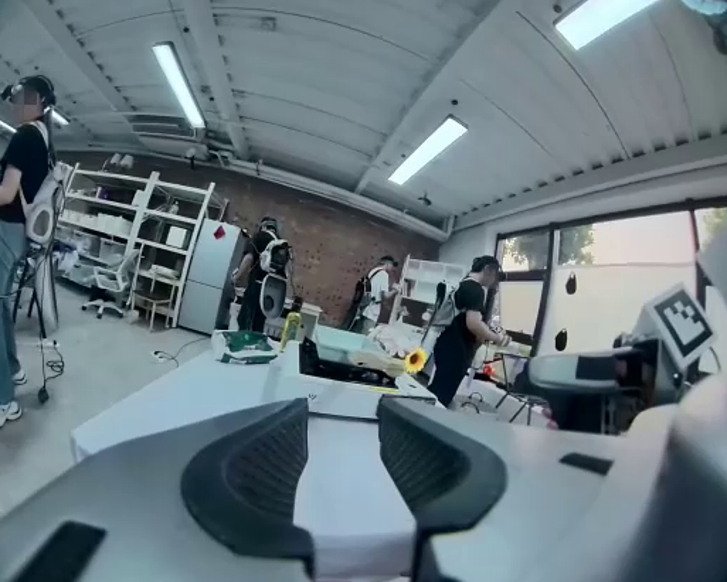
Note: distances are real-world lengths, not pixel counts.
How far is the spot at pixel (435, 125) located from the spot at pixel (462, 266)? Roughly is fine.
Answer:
about 201 cm
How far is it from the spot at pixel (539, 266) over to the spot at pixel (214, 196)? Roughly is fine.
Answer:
about 457 cm
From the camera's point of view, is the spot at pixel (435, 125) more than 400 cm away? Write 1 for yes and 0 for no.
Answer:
0
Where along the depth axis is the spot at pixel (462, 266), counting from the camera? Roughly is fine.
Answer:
about 315 cm
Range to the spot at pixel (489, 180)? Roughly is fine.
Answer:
about 247 cm
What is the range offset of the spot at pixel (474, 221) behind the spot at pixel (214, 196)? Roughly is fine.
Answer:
about 79 cm
